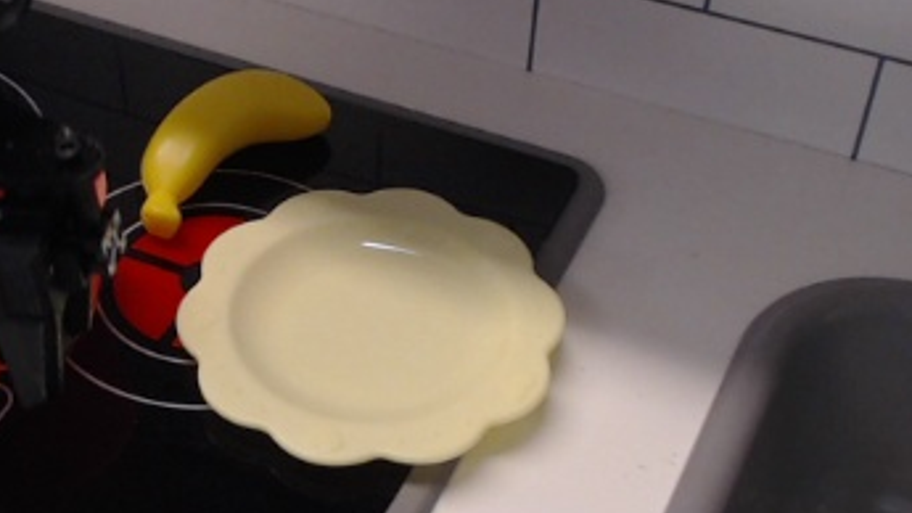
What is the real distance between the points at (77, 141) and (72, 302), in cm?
5.5
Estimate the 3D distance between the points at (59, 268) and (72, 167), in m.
0.026
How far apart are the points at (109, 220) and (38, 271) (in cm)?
1.8
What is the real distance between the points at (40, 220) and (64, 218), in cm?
0.9
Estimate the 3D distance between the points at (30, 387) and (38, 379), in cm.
0.5
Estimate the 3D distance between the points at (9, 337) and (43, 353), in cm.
0.8
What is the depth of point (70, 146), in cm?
31.4
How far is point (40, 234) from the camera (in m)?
0.319
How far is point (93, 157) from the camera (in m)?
0.311
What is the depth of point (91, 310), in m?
0.361
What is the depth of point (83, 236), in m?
0.323
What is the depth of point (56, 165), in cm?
31.1
